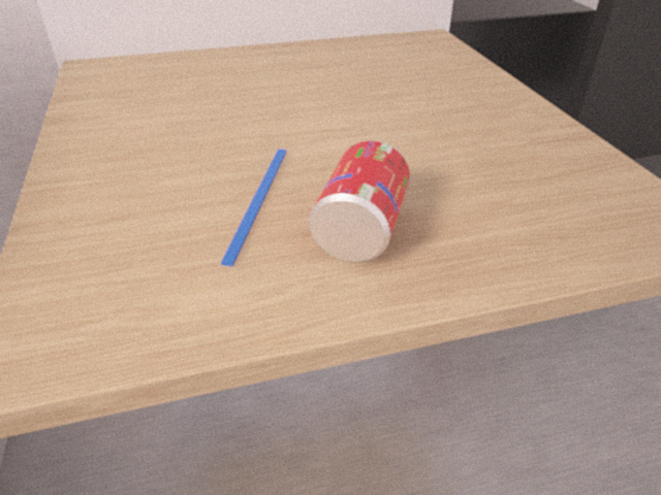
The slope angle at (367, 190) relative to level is 18°.
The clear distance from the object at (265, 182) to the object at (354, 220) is 7.1 centimeters.
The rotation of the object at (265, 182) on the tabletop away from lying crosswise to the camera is 81°.
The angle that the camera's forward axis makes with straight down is 51°.
